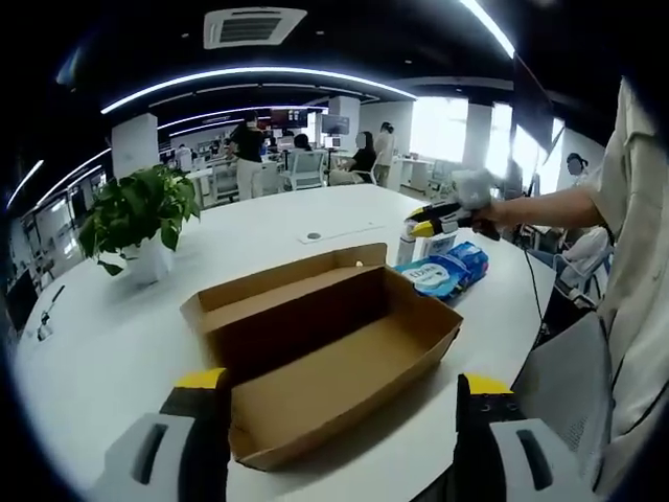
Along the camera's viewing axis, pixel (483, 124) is 299.8 cm out.
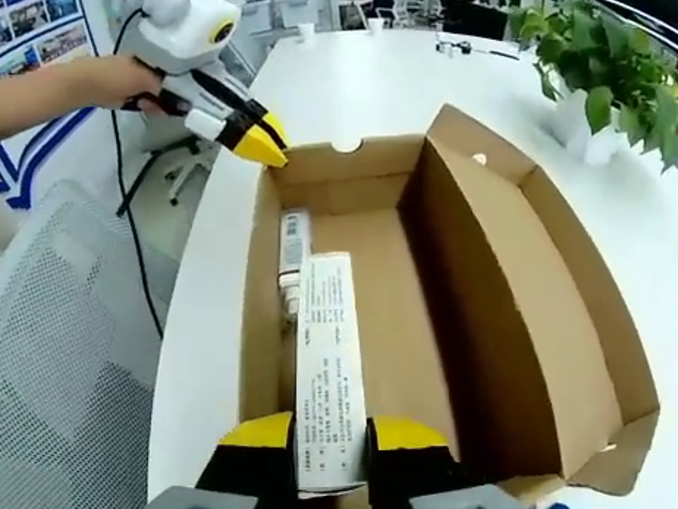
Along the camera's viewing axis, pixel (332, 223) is 32.4 cm out.
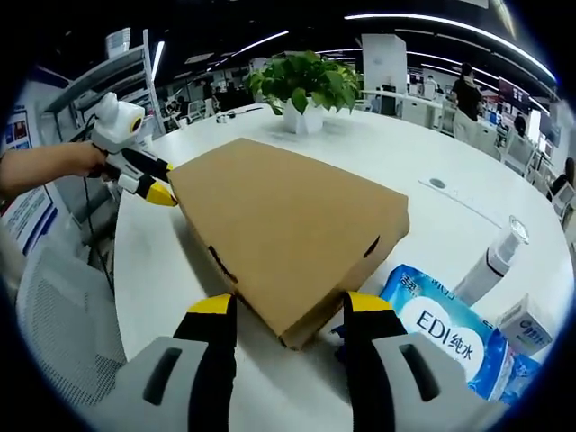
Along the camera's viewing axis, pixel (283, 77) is 44.2 cm out.
